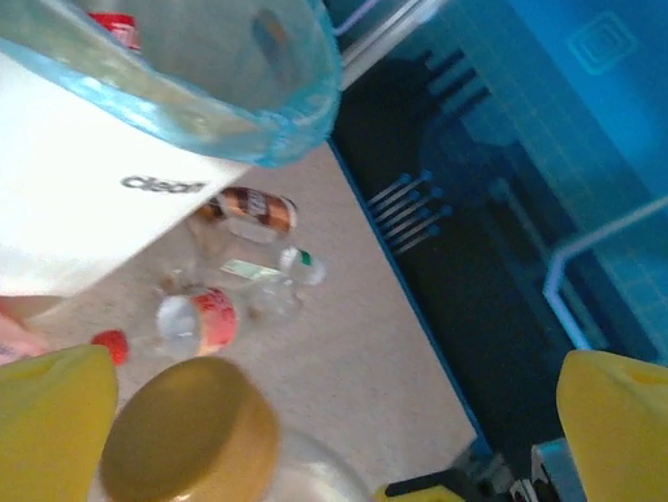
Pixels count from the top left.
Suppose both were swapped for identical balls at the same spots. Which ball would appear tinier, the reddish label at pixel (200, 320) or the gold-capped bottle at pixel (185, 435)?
the reddish label
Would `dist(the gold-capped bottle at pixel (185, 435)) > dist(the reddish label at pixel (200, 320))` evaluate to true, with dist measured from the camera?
no
